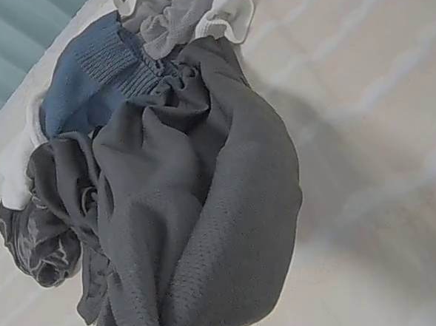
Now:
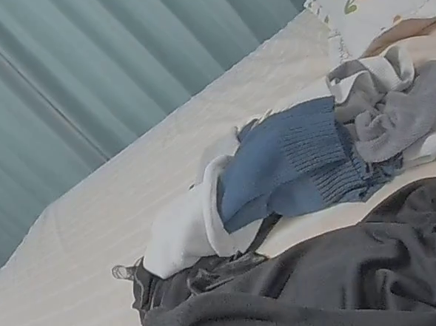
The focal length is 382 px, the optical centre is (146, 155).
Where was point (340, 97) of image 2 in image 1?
[127, 10]
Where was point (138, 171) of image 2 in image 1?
[5, 132]
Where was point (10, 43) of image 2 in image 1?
out of view
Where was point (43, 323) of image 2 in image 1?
out of view
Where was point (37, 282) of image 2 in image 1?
out of view
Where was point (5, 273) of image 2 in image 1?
out of view
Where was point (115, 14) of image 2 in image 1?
out of view
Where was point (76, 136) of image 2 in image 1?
out of view
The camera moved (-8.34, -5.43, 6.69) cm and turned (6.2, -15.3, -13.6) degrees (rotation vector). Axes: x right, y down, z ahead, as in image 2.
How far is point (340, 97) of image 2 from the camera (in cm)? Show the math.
Match in image 1: (127, 10)
Lens distortion: too large to triangulate
Depth ~ 40.7 cm
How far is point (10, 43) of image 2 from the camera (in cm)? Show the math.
Match in image 1: out of view, so can't triangulate
Depth ~ 183.9 cm
